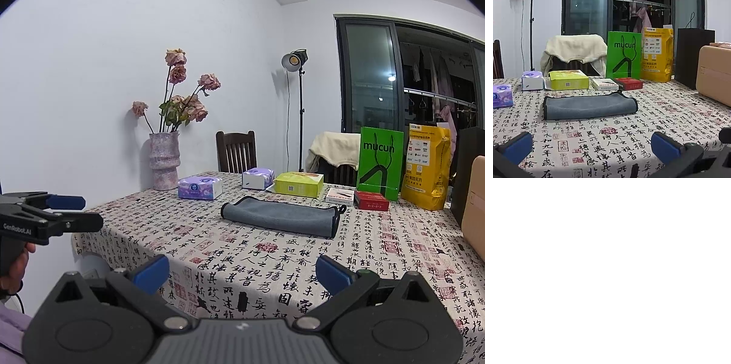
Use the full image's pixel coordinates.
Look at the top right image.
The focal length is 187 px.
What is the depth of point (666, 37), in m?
0.934
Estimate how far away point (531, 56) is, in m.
2.025
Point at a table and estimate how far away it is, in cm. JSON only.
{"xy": [493, 128], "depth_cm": 45.2}
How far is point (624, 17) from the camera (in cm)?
342.5
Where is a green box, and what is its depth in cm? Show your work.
Pixel: (568, 79)
Opposite edges: (549, 80), (588, 79)
Apparent size = sqrt((588 - 549)^2 + (80 - 79)^2) = 39 px
Physical size ≈ 17.3 cm
Distance from the camera = focal length * physical size / apparent size = 187 * 17.3 / 39 = 83.0 cm
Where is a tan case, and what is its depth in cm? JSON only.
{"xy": [729, 79], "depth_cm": 58.9}
